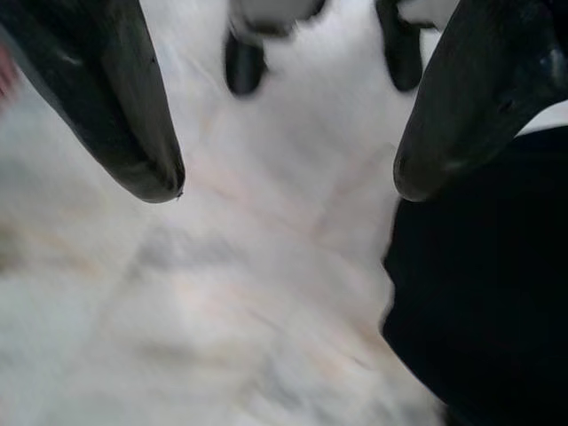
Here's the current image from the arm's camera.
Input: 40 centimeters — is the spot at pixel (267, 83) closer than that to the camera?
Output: No.
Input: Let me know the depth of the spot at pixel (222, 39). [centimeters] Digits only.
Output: 57.4
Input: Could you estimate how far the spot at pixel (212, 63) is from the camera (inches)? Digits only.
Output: 22.9
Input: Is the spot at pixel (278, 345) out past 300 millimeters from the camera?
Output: Yes.
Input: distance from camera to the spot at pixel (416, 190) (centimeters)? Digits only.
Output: 10.0
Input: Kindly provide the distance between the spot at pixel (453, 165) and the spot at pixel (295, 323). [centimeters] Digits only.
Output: 68.4
